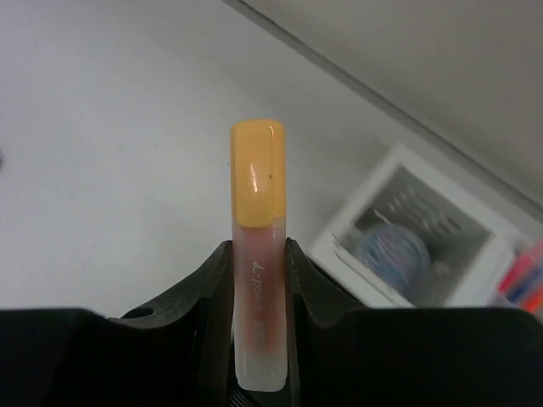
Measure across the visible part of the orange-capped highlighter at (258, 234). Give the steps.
Real size ≈ 12.0 cm
Edge pixels: (257, 120), (261, 390)
Size in the image = √((261 − 257)² + (390 − 120)²) = 270 px
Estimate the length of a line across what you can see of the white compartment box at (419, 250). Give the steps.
Real size ≈ 10.4 cm
Edge pixels: (350, 198), (489, 302)
Size in the image = √((489 − 350)² + (302 − 198)²) = 174 px
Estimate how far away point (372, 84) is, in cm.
41.9
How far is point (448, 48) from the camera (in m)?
0.319
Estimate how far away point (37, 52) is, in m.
0.404
